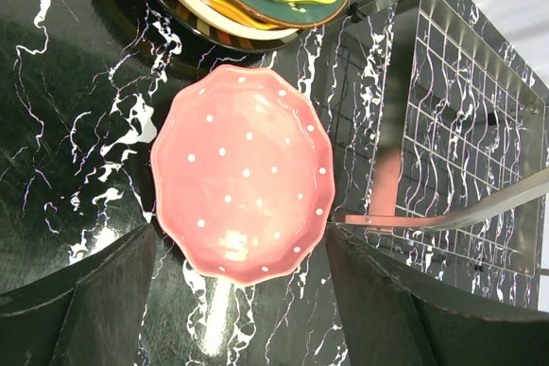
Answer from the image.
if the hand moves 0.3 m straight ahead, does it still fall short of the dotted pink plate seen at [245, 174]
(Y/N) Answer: N
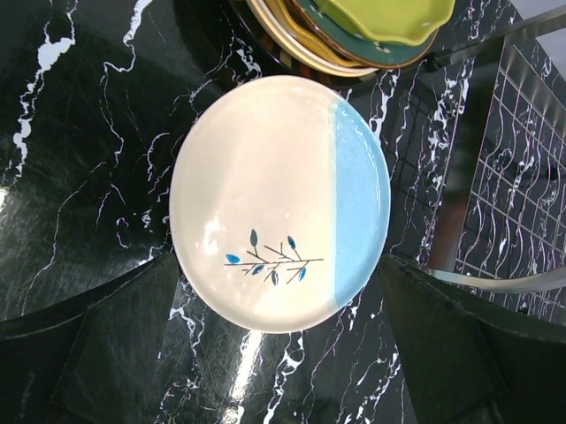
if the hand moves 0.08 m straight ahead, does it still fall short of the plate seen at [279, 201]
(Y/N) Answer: Y
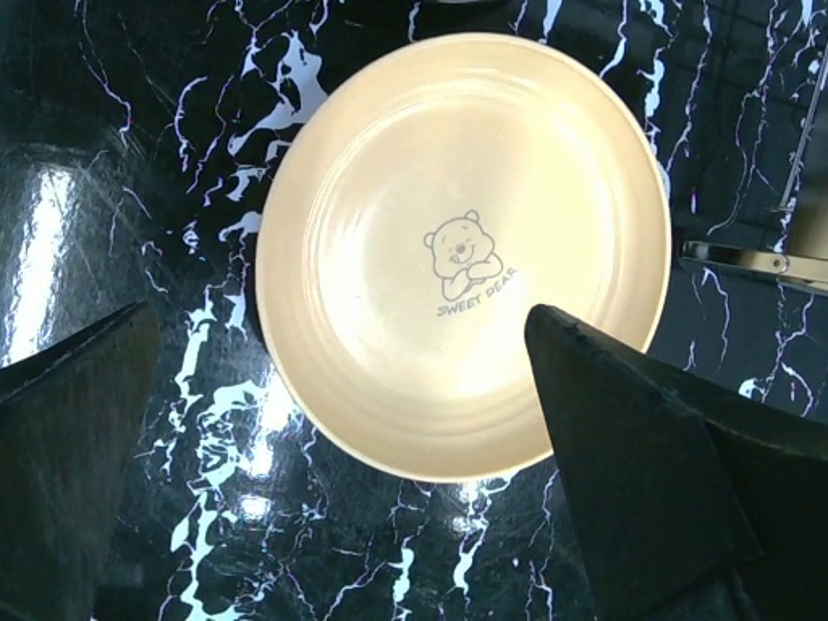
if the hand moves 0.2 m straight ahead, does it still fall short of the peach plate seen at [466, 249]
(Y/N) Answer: N
